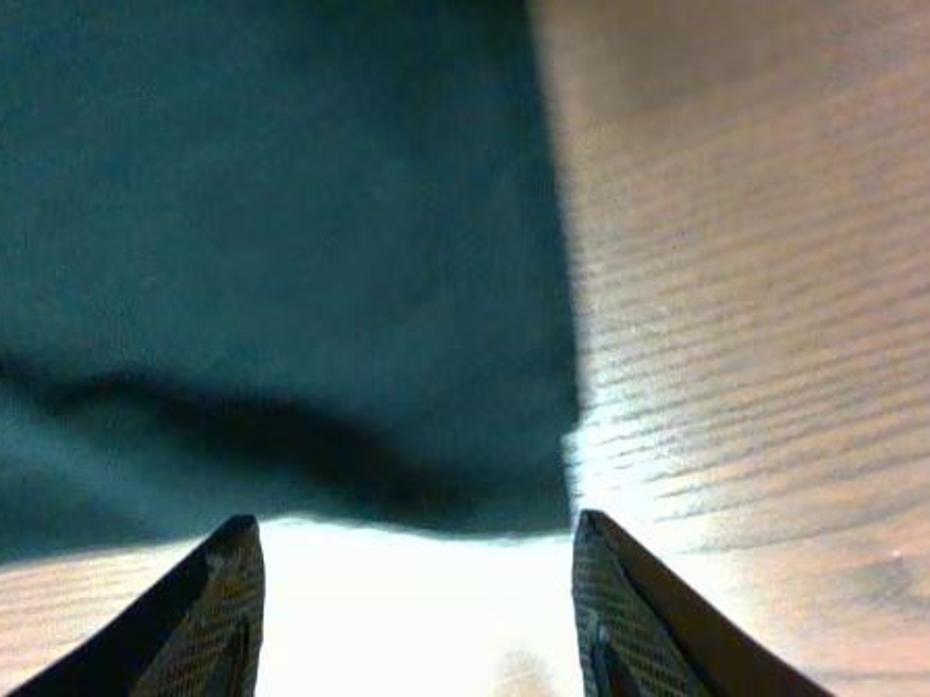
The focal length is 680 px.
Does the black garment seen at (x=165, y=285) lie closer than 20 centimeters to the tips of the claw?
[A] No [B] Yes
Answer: B
